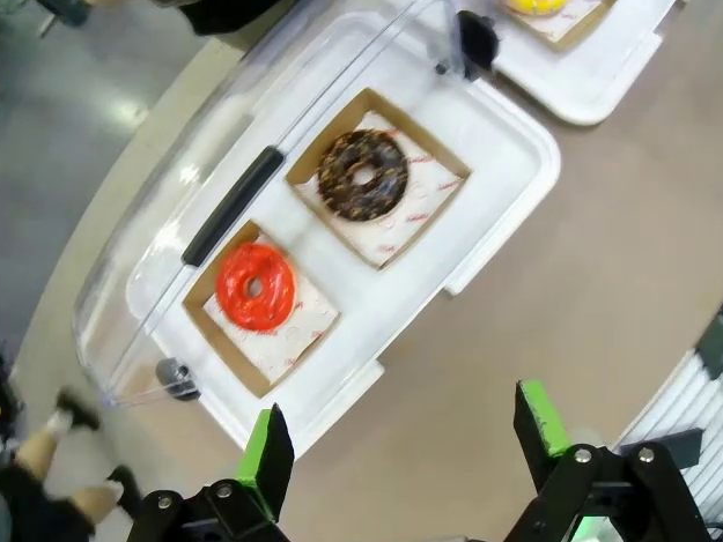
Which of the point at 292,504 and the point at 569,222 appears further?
the point at 292,504

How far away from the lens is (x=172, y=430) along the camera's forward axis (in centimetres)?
46.4

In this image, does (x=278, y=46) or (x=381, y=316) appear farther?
(x=381, y=316)

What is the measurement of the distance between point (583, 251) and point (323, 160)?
27.7cm

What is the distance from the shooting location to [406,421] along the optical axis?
1.356 feet

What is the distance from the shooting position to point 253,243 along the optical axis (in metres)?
0.43

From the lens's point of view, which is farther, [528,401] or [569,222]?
[569,222]

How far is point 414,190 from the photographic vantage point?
413mm

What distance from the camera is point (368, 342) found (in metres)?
0.41

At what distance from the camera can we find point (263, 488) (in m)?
0.11

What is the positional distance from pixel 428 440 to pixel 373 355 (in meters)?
0.11

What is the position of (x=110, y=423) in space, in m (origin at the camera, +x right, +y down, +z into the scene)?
(-1.046, 0.630, 1.450)

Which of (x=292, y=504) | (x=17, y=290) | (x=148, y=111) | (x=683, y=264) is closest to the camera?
(x=683, y=264)

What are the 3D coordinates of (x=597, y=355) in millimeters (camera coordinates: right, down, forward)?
(240, 85, 375)

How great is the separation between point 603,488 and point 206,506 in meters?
0.11

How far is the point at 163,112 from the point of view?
58.43 inches

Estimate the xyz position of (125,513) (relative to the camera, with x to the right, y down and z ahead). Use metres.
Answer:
(-0.970, 0.990, 1.324)

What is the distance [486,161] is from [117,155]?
5.463 ft

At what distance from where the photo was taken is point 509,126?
1.255 ft

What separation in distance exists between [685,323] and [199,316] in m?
0.53

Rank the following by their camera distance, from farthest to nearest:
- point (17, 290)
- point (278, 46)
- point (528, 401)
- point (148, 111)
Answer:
point (17, 290) → point (148, 111) → point (278, 46) → point (528, 401)

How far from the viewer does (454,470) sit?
40.1 centimetres

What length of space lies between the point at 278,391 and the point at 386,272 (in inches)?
6.67
